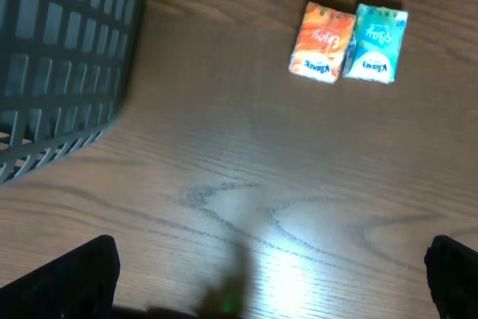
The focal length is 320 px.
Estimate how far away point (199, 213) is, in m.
0.40
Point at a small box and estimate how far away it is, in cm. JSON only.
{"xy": [381, 22], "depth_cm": 32.4}
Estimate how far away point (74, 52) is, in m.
0.24
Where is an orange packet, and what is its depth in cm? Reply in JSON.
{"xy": [327, 29], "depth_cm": 33.0}
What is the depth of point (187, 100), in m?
0.38
